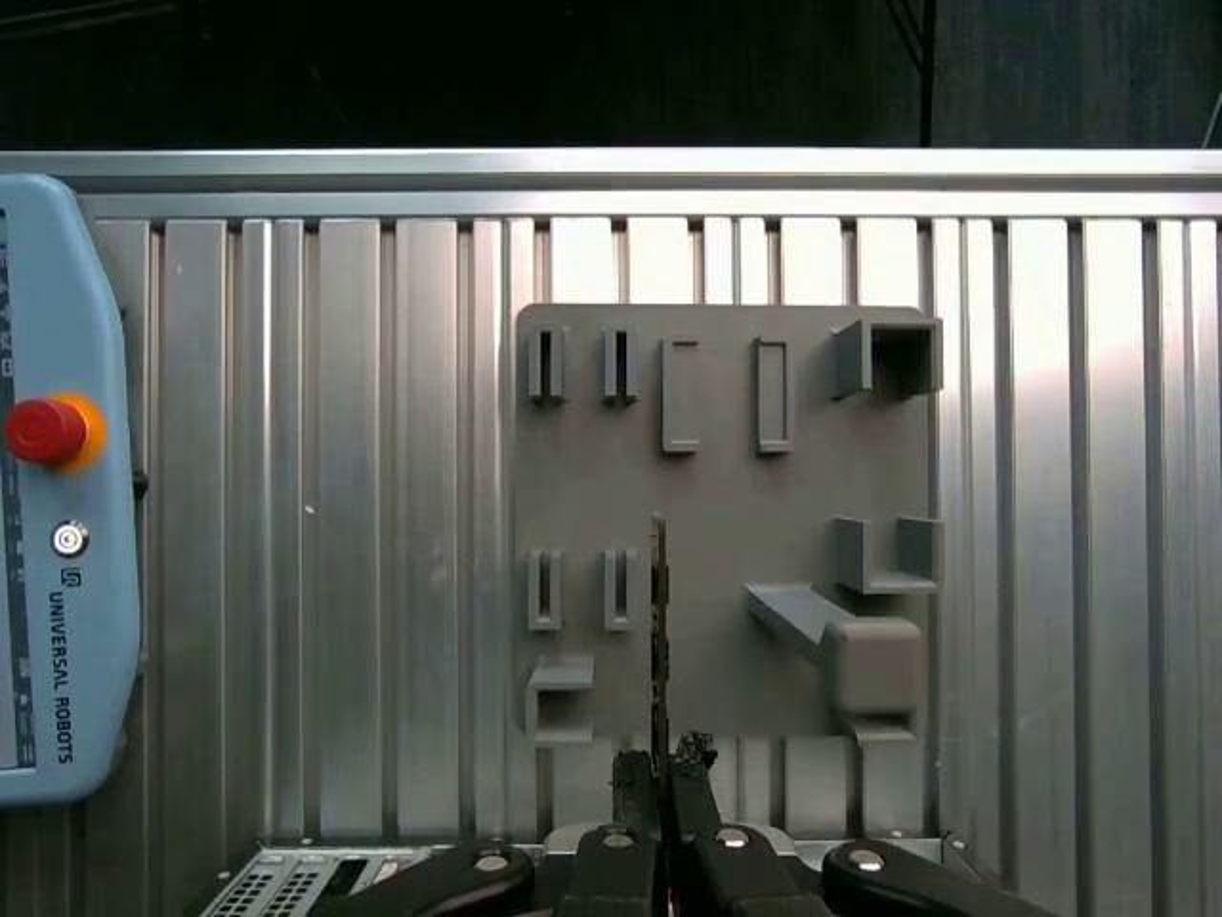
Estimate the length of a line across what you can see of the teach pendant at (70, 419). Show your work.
Real span ≈ 28.5 cm
Opposite edges: (70, 190), (70, 801)
Span in pixels = 801 - 190 = 611 px
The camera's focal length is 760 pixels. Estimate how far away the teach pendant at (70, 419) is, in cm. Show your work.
Distance from the camera = focal length × real span / span in pixels = 760 × 28.5 / 611 = 35.5 cm
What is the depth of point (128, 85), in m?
1.21
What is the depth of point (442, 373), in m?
0.39
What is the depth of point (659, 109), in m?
1.21
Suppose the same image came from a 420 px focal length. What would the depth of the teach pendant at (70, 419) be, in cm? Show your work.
Distance from the camera = focal length × real span / span in pixels = 420 × 28.5 / 611 = 19.6 cm
